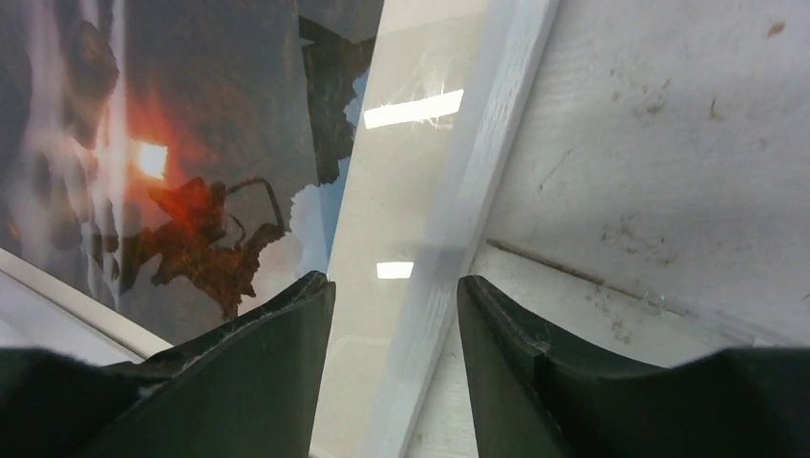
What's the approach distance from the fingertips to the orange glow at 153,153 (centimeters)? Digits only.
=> 12.0
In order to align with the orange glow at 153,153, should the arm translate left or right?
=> left
